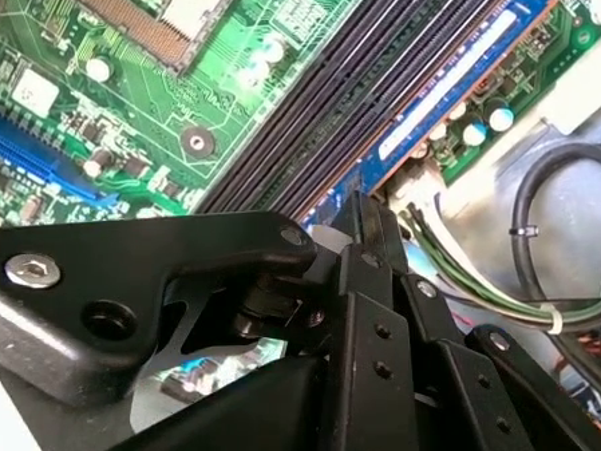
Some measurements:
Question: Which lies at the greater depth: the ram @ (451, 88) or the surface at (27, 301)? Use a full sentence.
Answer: From the camera's viewpoint, the farther of the ram @ (451, 88) and the surface at (27, 301) is the ram @ (451, 88).

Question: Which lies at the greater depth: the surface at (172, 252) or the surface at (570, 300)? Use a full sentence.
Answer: From the camera's viewpoint, the farther of the surface at (172, 252) and the surface at (570, 300) is the surface at (570, 300).

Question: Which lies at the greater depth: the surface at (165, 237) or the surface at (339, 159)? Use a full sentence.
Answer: From the camera's viewpoint, the farther of the surface at (165, 237) and the surface at (339, 159) is the surface at (339, 159).

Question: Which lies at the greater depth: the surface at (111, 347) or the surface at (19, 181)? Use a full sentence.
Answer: From the camera's viewpoint, the farther of the surface at (111, 347) and the surface at (19, 181) is the surface at (19, 181).

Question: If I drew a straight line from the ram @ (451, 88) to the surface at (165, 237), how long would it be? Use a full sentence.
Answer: As the crow flies, the ram @ (451, 88) to the surface at (165, 237) is 3.7 inches.

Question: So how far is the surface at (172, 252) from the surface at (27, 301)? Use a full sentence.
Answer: The actual distance between the surface at (172, 252) and the surface at (27, 301) is close to 1.0 inches.

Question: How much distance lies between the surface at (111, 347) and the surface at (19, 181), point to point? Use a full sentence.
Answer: The direct distance between the surface at (111, 347) and the surface at (19, 181) works out to 6.3 inches.

